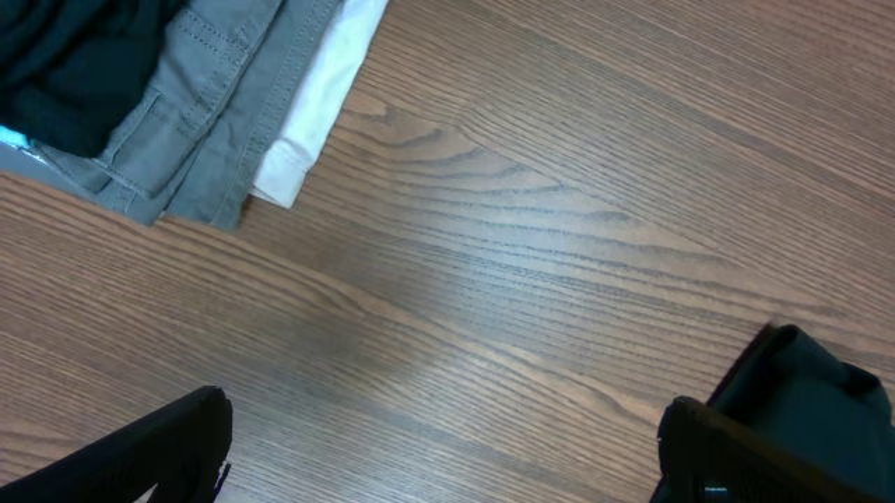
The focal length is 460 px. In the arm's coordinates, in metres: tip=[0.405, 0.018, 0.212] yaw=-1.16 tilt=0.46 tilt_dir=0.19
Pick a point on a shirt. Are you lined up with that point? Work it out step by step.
Shirt: pixel (827, 376)
Spot straight below the gripper: (412, 298)
Gap right in the picture ≈ 0.307 m
Gap up in the picture ≈ -0.056 m
Picture right, in the arm's axes = (cos(yaw), sin(yaw)) = (cos(-1.16), sin(-1.16)) = (0.399, -0.917)
Picture up, in the arm's axes = (-sin(yaw), cos(yaw)) = (0.917, 0.399)
Move = gap right · picture right + gap up · picture up = 0.307 · (0.399, -0.917) + (-0.056) · (0.917, 0.399) = (0.071, -0.304) m
New position = tip + move = (0.405, 0.018) + (0.071, -0.304) = (0.476, -0.286) m
Distance to move = √(0.071² + (-0.304)²) = 0.312 m
Lined up (within 0.02 m)? 0.312 ≥ 0.02, so no
